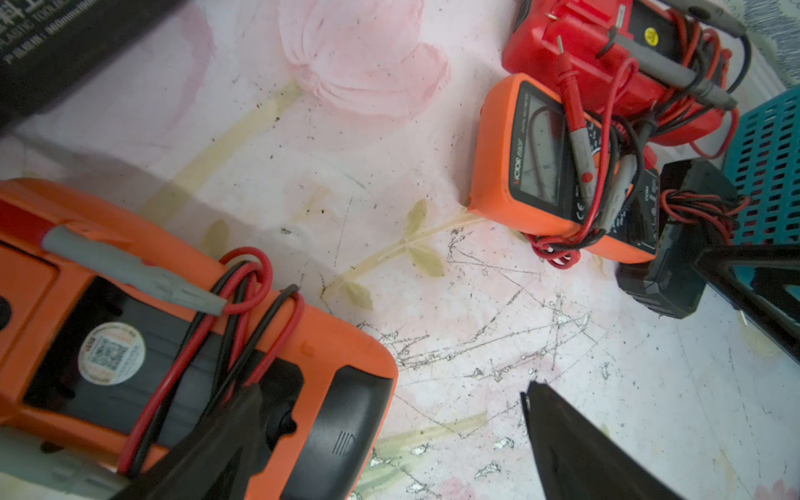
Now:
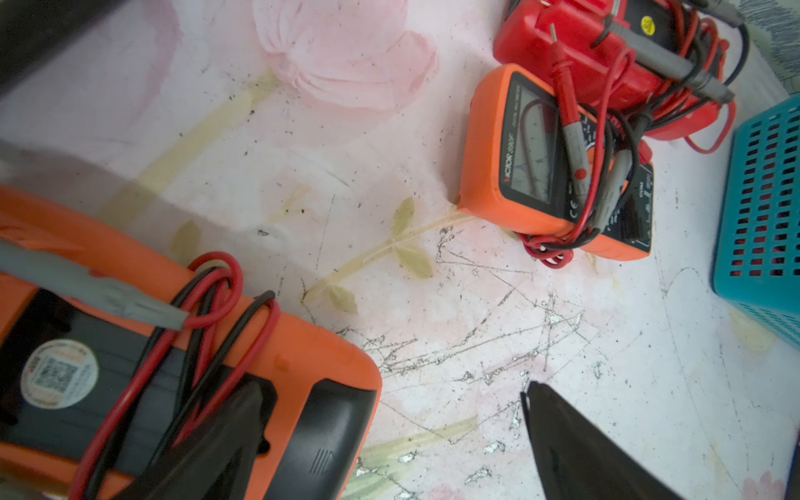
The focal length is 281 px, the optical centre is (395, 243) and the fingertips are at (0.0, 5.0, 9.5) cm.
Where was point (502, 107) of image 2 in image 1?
[512, 114]
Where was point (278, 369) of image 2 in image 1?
[304, 355]
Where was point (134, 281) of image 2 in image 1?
[179, 271]
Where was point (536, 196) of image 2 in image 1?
[543, 198]
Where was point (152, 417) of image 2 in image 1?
[192, 396]
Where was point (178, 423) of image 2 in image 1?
[214, 404]
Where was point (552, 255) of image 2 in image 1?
[559, 256]
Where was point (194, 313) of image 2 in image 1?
[230, 301]
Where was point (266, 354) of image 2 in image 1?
[293, 341]
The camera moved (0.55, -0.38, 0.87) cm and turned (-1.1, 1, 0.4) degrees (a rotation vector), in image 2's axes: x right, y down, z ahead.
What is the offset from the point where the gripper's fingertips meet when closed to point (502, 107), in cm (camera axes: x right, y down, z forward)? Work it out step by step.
In image 1: (512, 114)
Lens distortion: small
With the camera's turn undone = (512, 114) rotated by (1.1, -1, -0.4) degrees = (506, 108)
Disparity in x = 506 − 502 = 4 px, too small to triangulate
Depth by eye ≈ 15.0 cm
Right of the camera ≈ 5.8 cm
Down from the camera ≈ -6.8 cm
Offset = (right, down, depth) − fingertips = (5.8, -6.8, 15.0) − (0.0, 5.0, 9.5) = (5.8, -11.8, 5.5) cm
If I closed now, would that point be between the fingertips? no
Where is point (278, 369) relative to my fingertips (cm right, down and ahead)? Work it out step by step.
In image 1: (304, 355)
Lens distortion: small
With the camera's turn undone = (304, 355) rotated by (1.1, -1, -0.4) degrees = (300, 350)
Disparity in x = 300 − 278 = 22 px
Pixels from centre = 300 − 395 = -95 px
Depth = (focal length × move right − pixels from centre × move ahead) ÷ disparity = (281 × 0.55 − (-95) × 0.87) ÷ 22 = (154.55 − (-82.65)) ÷ 22 = 237.2 ÷ 22 = 10.8 cm
Right of the camera ≈ -4.5 cm
Down from the camera ≈ 4.6 cm
Offset = (right, down, depth) − fingertips = (-4.5, 4.6, 10.8) − (0.0, 5.0, 9.5) = (-4.5, -0.4, 1.3) cm
If I closed now, would that point be between the fingertips? maybe
